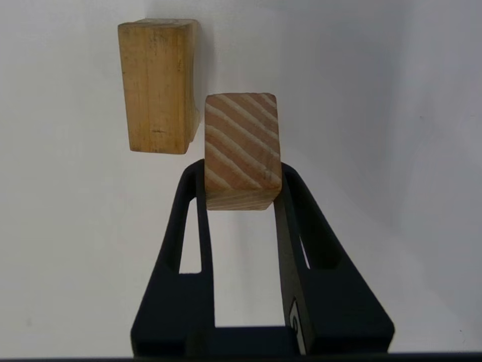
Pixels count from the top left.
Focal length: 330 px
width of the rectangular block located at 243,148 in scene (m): 0.025
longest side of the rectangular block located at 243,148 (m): 0.042
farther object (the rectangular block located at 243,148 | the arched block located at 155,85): arched block
